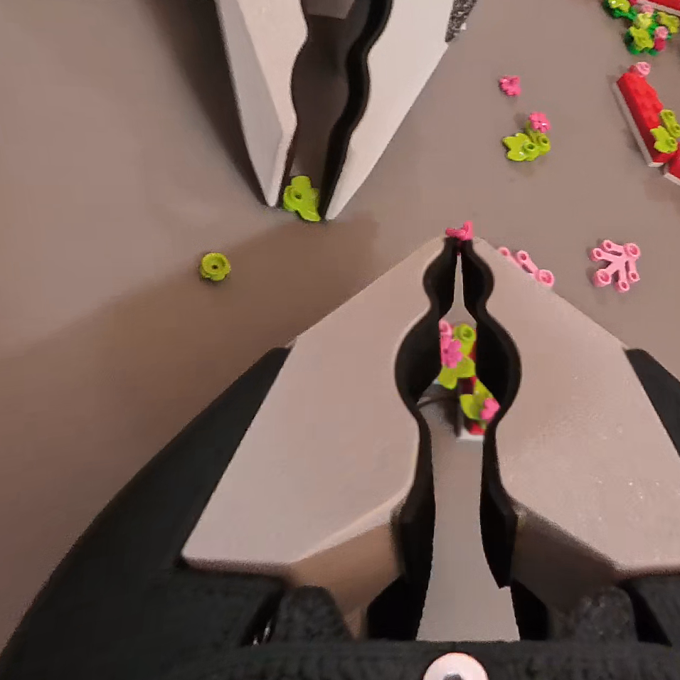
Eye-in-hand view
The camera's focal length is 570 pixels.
Checking: how far is the counter at pixel <0, 349> from the surface at <565, 392>?
around 5.1 in
Looking at this photo, what's the depth of the counter at pixel <0, 349>?
around 6.0 in
Of the surface at <191, 144> and the surface at <565, 392>, is the latter farther from the camera? True or false?
false
